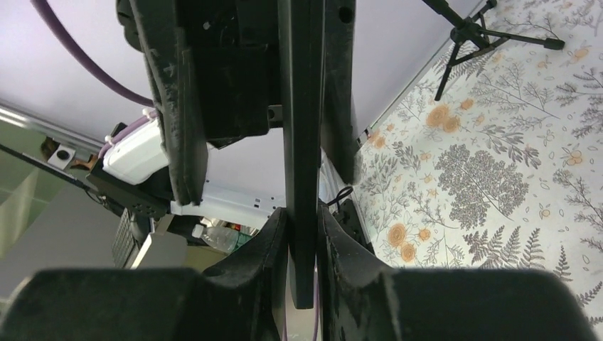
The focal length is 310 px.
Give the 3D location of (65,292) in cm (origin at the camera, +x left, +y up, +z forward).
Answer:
(2.6, -1.3, 3.3)

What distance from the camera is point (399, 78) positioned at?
71.5cm

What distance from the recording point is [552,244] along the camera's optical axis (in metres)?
0.321

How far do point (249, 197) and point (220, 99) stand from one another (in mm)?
349

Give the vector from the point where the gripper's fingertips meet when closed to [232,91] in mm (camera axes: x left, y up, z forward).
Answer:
(39, 64, 20)

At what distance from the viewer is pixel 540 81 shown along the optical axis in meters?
0.403

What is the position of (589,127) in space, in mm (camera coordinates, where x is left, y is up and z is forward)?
(-314, 51, 335)

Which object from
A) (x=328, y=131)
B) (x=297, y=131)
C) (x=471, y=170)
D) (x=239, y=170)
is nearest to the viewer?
(x=297, y=131)

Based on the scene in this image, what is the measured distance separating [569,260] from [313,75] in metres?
0.360

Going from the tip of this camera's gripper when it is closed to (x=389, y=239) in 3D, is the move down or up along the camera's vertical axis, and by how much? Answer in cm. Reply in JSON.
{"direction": "down", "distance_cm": 9.4}

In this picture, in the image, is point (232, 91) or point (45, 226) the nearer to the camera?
point (232, 91)

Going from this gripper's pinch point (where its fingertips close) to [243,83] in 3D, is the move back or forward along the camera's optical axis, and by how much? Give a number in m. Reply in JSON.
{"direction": "forward", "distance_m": 0.020}

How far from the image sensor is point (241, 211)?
19.39 inches

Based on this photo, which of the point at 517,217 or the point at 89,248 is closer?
the point at 517,217

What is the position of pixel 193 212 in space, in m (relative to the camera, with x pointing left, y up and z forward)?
(0.177, -0.062, 0.490)

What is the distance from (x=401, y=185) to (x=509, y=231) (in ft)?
0.676

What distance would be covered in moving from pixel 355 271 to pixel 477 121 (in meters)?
0.477

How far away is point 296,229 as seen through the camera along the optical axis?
11.6 cm

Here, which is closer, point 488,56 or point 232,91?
point 232,91

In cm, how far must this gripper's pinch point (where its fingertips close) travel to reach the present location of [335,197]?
53.6

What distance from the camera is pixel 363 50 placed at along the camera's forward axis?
675 mm

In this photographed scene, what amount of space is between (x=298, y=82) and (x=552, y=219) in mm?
372

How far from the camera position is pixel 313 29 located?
3.23 inches

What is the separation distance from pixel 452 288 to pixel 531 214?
0.403 meters

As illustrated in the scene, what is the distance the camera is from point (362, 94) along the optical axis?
0.741 meters

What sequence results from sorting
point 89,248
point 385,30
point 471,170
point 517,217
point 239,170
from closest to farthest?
point 517,217, point 471,170, point 385,30, point 239,170, point 89,248

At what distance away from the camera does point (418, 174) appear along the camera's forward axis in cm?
52.5
